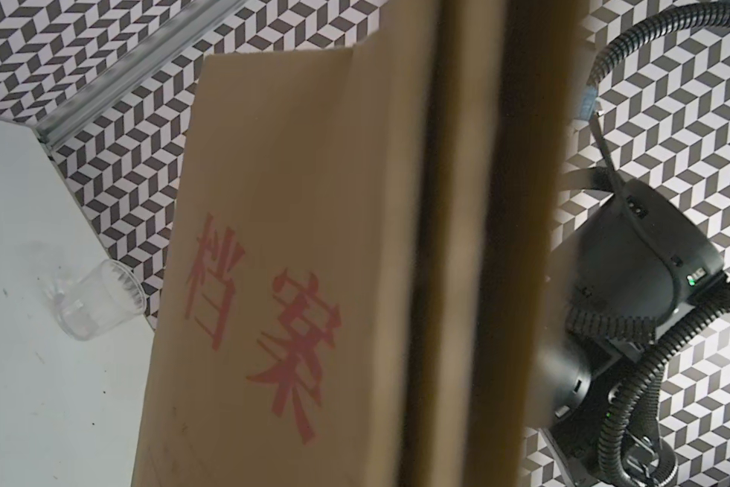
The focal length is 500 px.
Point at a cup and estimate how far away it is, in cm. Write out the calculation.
Position in the image: (105, 299)
Edge pixels: (85, 276), (111, 328)
Size in the image = √((111 − 85)² + (328 − 276)²) = 58 px
Real size ≈ 6.6 cm
Depth = focal length × real size ÷ size in the image = 500 × 6.6 ÷ 58 = 56.9 cm
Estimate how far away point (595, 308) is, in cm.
22.9
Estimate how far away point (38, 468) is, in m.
0.470
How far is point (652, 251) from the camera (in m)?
0.220
